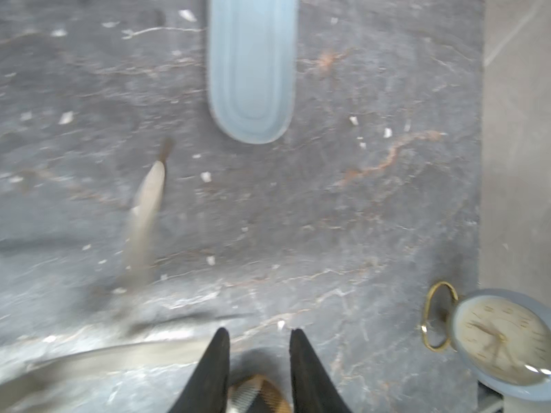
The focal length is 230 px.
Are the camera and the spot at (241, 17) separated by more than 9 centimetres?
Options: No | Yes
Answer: Yes
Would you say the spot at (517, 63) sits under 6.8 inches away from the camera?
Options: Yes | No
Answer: No
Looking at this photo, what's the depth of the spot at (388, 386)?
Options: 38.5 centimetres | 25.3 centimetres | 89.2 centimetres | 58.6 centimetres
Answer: 25.3 centimetres
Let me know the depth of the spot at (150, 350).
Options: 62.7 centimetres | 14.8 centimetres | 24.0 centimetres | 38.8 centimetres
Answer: 14.8 centimetres
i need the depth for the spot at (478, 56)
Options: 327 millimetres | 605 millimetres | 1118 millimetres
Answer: 327 millimetres
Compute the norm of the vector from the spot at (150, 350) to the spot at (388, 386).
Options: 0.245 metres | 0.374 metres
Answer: 0.245 metres
